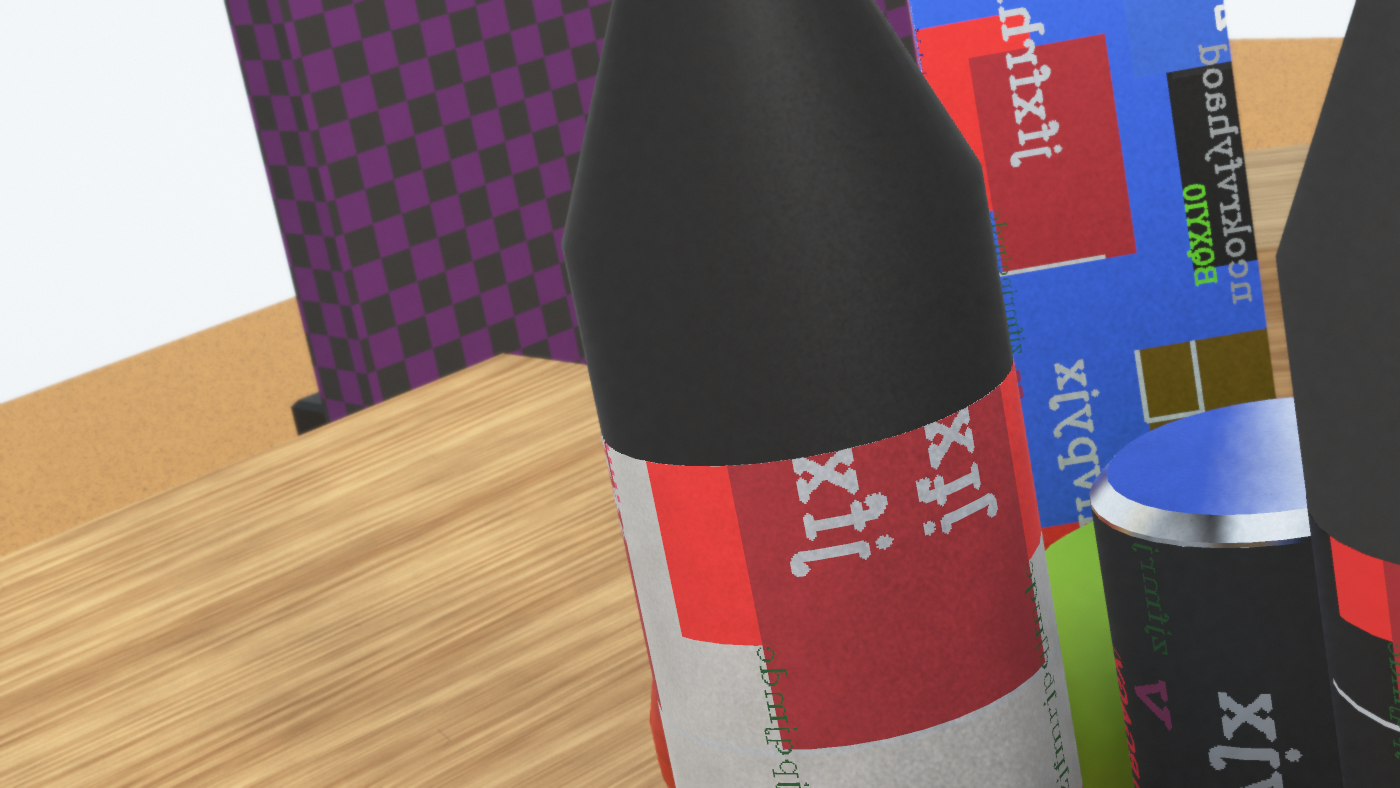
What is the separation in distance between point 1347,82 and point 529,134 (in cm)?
127.1

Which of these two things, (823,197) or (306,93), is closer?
(823,197)

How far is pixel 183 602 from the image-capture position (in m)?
0.885

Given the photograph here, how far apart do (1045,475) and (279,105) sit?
0.954m

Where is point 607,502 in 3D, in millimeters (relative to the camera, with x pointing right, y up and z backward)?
(-33, -38, -901)

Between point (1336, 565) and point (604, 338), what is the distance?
0.141 meters

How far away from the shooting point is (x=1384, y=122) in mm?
327

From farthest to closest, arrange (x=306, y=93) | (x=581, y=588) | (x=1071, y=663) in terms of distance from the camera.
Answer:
(x=306, y=93) > (x=581, y=588) > (x=1071, y=663)

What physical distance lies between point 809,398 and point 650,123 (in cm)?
5.3

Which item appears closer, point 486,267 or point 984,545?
point 984,545

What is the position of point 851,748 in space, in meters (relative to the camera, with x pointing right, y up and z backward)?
(0.026, -0.062, -0.442)

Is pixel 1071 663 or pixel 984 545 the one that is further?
pixel 1071 663

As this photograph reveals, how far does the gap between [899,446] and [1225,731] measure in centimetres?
10.4

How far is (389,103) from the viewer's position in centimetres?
151.7

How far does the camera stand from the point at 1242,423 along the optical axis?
1.712 feet

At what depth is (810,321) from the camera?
42.0cm

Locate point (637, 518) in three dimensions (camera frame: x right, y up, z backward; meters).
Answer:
(-0.011, -0.022, -0.451)

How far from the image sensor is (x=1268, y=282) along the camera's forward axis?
5.892 ft

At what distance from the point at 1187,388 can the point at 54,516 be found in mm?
3767

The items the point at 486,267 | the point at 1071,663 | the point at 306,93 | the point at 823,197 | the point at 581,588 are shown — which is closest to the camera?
the point at 823,197

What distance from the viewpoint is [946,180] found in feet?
1.412

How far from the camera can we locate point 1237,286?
0.609 meters

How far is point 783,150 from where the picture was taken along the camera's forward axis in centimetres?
41.9
